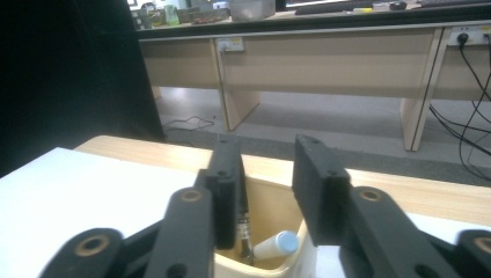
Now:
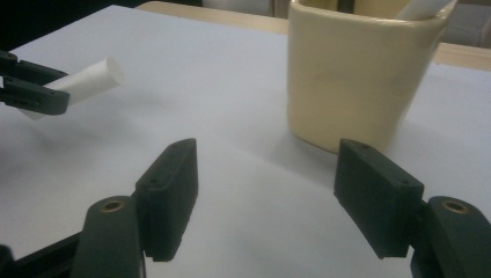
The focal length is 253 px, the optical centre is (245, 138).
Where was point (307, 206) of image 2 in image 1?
out of view
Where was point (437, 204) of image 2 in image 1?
on the gripper
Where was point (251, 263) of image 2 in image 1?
out of view
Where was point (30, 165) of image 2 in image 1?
out of view
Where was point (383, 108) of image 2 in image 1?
out of view
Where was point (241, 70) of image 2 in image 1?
hidden
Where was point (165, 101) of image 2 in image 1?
out of view
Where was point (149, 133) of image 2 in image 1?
out of view
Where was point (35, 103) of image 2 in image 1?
out of view
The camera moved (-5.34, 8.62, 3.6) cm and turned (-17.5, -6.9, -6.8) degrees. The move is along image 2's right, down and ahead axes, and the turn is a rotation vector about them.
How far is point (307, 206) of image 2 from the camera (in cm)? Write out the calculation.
Same point in image 1: out of view, so can't triangulate
Depth: about 18.1 cm
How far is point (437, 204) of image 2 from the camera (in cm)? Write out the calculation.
Same point in image 1: it moves with the camera, so can't triangulate
Depth: about 6.5 cm
